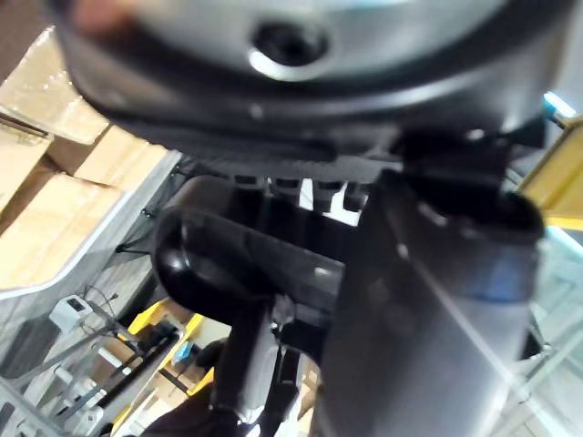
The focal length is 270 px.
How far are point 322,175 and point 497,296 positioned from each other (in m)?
0.052

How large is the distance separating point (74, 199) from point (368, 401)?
0.639 metres

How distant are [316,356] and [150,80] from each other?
125mm

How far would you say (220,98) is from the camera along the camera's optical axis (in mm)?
46

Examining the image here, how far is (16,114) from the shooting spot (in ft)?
1.096

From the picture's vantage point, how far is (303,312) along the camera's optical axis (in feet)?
0.436

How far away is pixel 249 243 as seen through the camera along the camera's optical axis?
0.124 metres

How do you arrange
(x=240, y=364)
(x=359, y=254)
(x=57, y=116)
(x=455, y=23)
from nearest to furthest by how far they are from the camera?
(x=455, y=23)
(x=359, y=254)
(x=240, y=364)
(x=57, y=116)

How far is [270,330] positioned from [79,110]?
18.80 inches

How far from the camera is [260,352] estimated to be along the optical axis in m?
0.121

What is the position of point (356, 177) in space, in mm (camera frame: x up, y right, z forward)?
(16, 15, 78)

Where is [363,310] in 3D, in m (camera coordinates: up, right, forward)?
(-0.017, 0.013, 0.060)

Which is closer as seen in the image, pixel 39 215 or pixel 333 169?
pixel 333 169

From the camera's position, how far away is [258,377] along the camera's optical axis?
121mm

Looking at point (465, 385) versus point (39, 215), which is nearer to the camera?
point (465, 385)

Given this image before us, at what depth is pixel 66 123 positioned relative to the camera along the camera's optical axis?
399 millimetres

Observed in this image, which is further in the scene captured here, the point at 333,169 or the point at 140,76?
the point at 333,169

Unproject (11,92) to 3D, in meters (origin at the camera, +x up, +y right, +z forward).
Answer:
(0.165, -0.342, 0.311)

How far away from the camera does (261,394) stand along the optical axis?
0.124 m

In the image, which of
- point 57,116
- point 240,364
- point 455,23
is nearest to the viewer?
point 455,23

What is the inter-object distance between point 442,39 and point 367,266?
4.0cm

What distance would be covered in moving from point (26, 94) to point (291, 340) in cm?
44.4

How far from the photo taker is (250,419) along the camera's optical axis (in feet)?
0.420
